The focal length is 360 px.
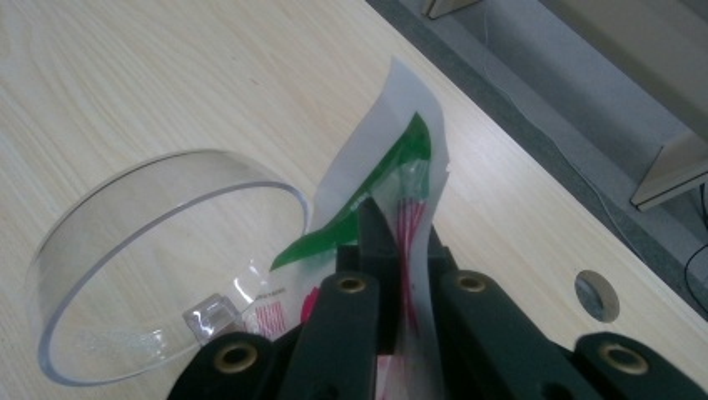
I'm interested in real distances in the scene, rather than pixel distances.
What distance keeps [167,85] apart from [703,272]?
6.013 ft

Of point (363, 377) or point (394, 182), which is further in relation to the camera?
point (394, 182)

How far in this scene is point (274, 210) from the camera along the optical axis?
28.4 cm

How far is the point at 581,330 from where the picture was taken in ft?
1.029

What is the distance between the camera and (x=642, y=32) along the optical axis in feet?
3.904

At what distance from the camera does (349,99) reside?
0.362 metres

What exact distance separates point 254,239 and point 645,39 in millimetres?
1507

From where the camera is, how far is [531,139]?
1442 mm

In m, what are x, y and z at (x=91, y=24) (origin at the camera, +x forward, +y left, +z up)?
(0.314, 0.228, 0.154)

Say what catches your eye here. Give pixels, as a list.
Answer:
- clear round container [101, 250]

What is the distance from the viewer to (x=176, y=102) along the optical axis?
30.3cm

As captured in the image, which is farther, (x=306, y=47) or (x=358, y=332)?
(x=306, y=47)

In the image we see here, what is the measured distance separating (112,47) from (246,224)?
199 mm

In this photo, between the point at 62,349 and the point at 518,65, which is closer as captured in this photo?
the point at 62,349

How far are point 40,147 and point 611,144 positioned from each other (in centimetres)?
192.2

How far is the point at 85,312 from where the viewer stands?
0.216 m

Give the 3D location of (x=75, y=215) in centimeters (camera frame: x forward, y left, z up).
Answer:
(8.2, 6.3, -0.4)

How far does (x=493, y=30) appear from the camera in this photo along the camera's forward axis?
5.719 feet
